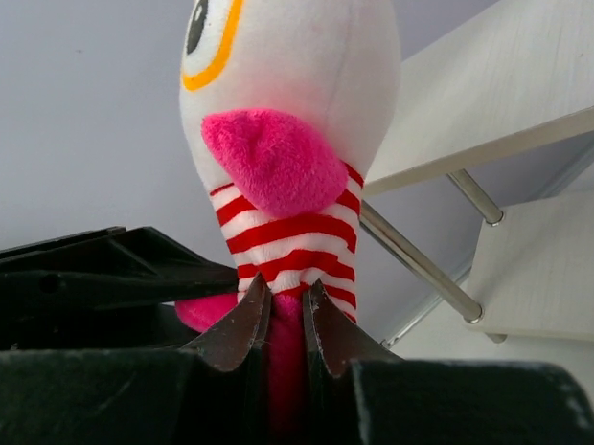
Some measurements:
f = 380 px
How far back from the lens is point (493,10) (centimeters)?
Its depth is about 33.7 centimeters.
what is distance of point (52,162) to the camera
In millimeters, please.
Approximately 508 millimeters.
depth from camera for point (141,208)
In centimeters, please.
55.4 centimeters from the camera.
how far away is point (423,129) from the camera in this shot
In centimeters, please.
Depth: 30.6 centimeters.
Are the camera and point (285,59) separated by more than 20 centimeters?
nope
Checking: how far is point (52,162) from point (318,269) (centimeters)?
About 52.4 centimeters.
